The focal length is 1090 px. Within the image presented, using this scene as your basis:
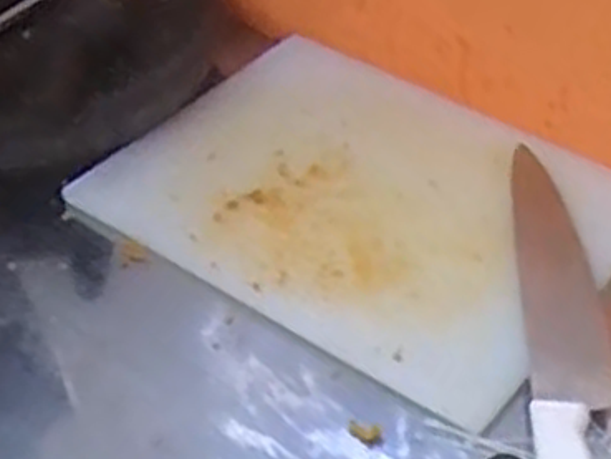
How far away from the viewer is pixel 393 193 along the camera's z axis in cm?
74.8

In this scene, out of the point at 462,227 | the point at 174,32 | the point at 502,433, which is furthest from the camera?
the point at 174,32

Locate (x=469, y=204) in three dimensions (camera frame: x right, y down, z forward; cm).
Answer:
(11.1, -1.7, 73.1)

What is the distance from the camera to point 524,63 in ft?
2.568

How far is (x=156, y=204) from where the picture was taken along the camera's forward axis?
29.36 inches

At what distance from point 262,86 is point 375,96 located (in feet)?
0.291

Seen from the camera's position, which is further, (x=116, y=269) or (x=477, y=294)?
(x=116, y=269)

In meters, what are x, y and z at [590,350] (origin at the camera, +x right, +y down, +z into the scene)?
(0.170, 0.072, 0.642)

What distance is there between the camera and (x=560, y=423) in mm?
594

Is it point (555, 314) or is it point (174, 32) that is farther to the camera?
point (174, 32)

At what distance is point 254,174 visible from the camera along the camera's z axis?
2.495 ft

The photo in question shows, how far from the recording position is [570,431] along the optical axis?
1.928 feet

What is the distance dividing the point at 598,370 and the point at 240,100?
0.352 m

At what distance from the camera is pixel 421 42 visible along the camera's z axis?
83.3cm

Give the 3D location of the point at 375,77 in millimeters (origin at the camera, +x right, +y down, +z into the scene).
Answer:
(54, -118, 843)

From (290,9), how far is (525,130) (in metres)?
0.222

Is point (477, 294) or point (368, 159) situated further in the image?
point (368, 159)

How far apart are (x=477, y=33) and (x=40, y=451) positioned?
0.418m

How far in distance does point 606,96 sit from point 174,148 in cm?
31.0

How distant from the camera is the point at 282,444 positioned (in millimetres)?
609

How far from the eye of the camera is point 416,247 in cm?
70.5

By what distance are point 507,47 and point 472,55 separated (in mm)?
34

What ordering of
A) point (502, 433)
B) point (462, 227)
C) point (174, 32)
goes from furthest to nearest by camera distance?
point (174, 32), point (462, 227), point (502, 433)
